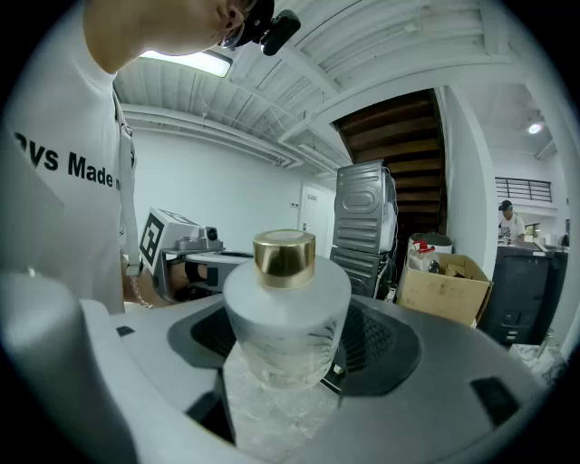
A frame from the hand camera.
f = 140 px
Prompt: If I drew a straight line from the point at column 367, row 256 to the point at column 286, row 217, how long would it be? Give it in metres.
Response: 1.95 m

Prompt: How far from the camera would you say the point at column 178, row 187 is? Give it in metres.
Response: 1.61 m

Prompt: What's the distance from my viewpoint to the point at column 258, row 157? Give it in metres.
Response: 2.35 m

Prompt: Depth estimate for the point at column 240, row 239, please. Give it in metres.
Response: 2.25 m

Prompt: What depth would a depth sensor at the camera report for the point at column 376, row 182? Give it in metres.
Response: 1.08 m

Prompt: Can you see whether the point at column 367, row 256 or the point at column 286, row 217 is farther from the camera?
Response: the point at column 286, row 217

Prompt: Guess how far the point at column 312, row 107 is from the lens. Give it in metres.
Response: 1.42 m

